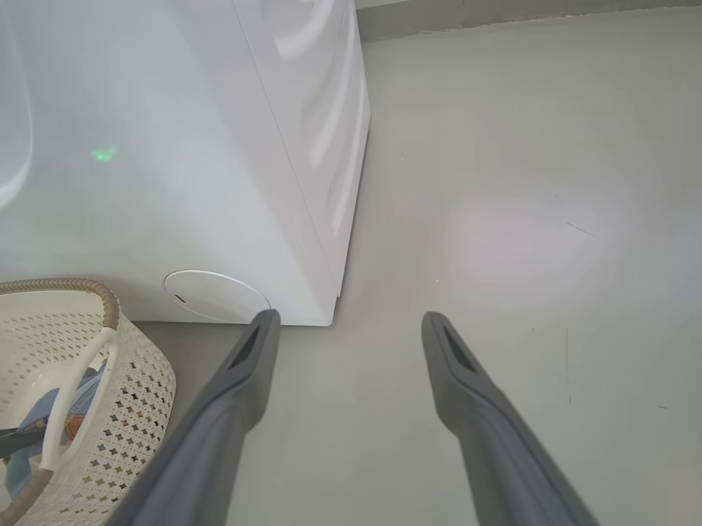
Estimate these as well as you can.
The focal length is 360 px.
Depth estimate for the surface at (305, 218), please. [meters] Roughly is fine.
0.30
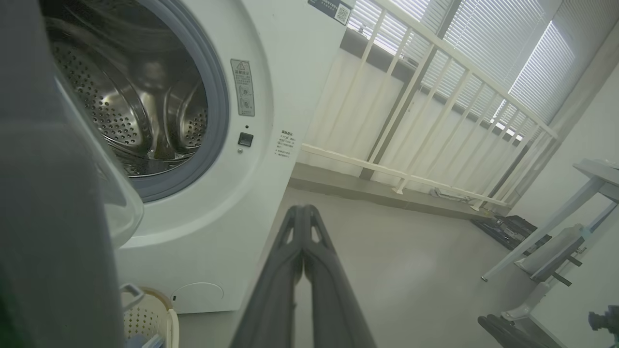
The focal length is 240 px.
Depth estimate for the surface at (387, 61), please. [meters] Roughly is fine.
1.24
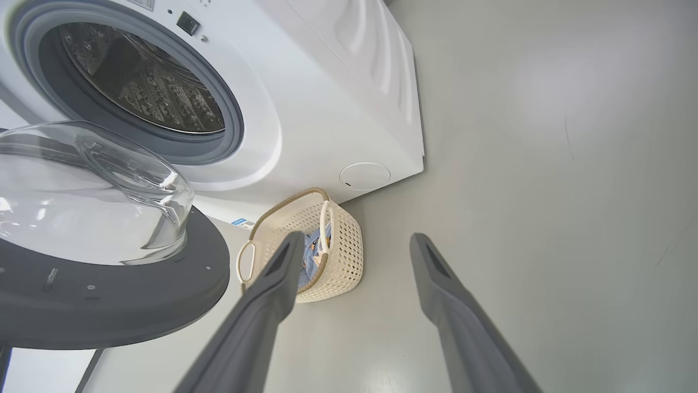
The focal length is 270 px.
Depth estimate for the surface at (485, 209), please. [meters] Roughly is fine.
0.45
